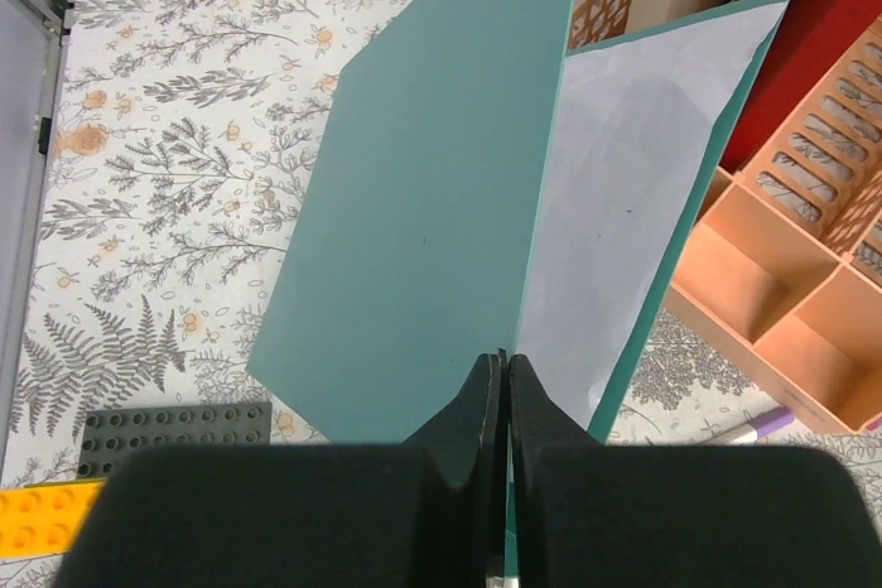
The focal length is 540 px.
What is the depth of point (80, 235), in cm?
42.3
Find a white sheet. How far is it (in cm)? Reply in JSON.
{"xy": [620, 211], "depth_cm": 18.5}
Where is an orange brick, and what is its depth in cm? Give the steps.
Position in the image: (22, 517)
Edges: (36, 484), (43, 555)
Apparent size = sqrt((43 - 36)^2 + (555 - 484)^2) = 71 px
Physical size ≈ 3.3 cm
Distance from the camera = focal length * physical size / apparent size = 540 * 3.3 / 71 = 25.1 cm
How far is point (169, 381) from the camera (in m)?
0.39
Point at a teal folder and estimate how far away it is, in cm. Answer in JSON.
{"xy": [419, 211], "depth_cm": 20.0}
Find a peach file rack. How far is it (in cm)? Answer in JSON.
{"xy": [837, 297], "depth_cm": 35.1}
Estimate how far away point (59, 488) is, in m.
0.27
